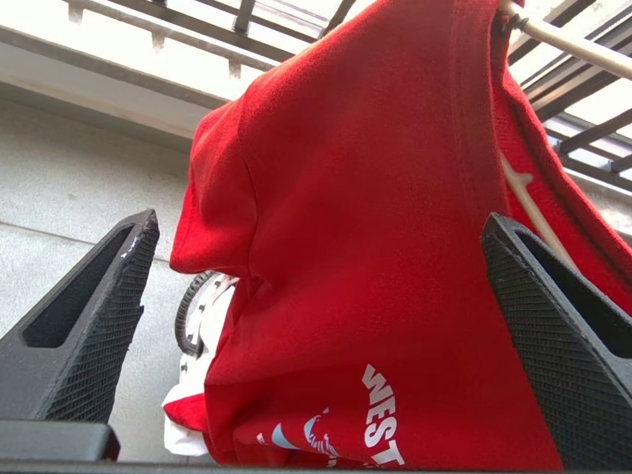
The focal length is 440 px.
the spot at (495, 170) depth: 13.6 cm
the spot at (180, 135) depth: 79.4 cm
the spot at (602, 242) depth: 13.6 cm
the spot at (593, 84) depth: 72.8 cm
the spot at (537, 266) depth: 10.2 cm
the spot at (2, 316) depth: 72.4 cm
